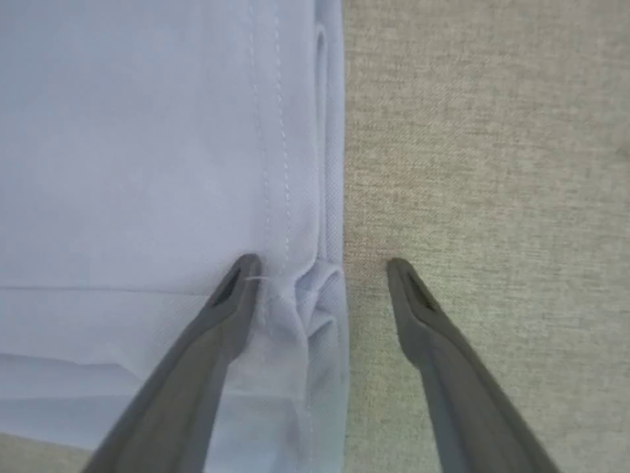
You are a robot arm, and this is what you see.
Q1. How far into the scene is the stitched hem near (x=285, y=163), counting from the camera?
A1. 4.0 in.

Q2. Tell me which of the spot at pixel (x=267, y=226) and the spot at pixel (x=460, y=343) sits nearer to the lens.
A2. The spot at pixel (x=460, y=343).

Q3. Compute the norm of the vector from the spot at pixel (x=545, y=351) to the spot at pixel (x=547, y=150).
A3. 2.6 in.

